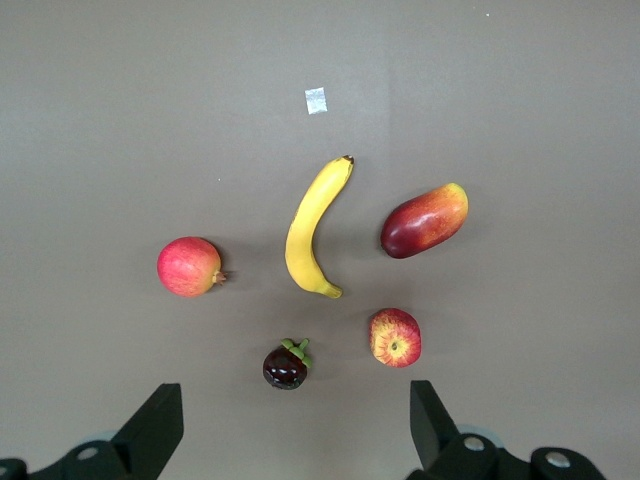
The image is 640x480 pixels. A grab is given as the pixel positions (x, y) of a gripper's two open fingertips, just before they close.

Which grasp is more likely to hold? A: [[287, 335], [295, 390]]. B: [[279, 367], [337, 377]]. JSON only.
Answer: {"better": "A", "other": "finger_hits_object"}

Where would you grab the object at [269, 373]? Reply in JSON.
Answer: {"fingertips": [[258, 355], [316, 369]]}

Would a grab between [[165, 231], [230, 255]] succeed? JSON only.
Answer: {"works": false, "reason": "slips"}

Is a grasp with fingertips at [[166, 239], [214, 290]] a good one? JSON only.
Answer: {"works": true}

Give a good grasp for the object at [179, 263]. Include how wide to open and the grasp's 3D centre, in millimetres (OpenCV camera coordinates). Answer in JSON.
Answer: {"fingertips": [[168, 238], [213, 292]], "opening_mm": 90, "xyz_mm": [-171, 28, 500]}

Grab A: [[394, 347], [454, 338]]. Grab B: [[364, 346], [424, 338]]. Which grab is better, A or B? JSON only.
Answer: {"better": "B", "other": "finger_hits_object"}

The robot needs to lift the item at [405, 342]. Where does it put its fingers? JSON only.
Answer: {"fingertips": [[362, 343], [426, 325]]}

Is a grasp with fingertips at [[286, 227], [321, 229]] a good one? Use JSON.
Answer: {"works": true}

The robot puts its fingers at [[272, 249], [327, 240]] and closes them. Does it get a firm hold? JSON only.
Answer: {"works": true}

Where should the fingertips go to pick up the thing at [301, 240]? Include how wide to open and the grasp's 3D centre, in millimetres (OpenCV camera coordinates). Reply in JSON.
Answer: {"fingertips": [[282, 225], [326, 228]], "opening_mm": 57, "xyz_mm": [-25, -23, 515]}

